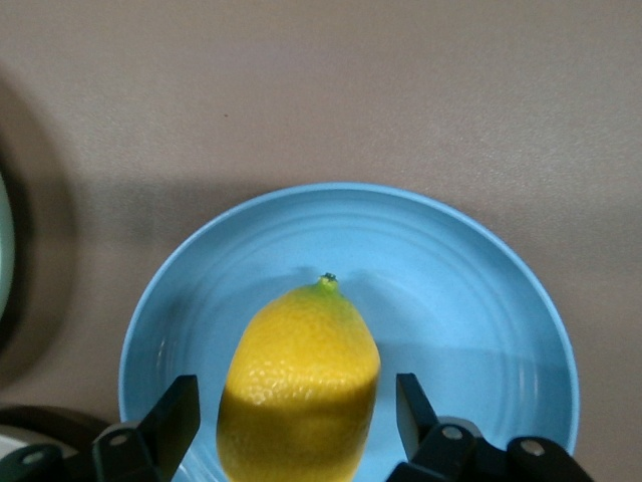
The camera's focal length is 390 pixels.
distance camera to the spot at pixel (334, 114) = 0.174 m
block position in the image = Block not visible
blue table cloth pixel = Not visible
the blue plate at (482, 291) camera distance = 0.168 m
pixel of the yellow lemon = (300, 382)
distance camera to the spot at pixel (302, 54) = 0.172 m
